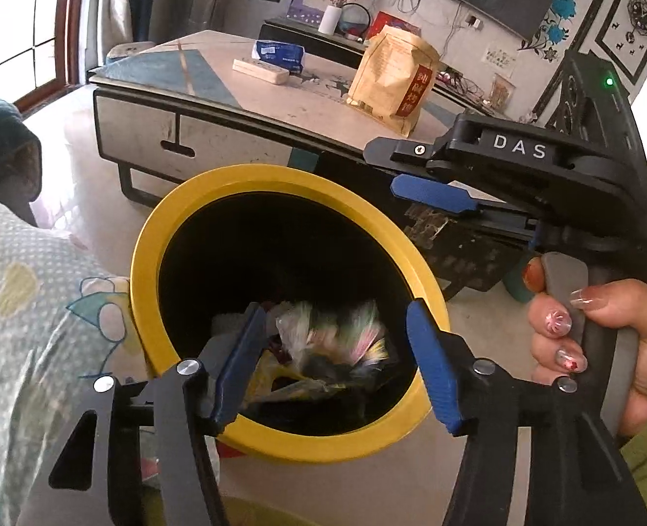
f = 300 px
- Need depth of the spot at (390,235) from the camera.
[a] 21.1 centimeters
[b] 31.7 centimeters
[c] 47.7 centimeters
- b
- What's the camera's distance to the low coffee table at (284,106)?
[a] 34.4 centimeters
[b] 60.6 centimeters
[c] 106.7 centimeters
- b
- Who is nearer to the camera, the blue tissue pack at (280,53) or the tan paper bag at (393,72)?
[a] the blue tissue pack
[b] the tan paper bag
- b
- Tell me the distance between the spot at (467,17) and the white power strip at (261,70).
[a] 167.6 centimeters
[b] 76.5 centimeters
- a
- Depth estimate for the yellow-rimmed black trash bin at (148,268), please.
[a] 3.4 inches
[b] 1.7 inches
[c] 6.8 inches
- c
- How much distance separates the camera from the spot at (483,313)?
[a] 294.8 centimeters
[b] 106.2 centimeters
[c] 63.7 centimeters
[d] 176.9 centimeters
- b
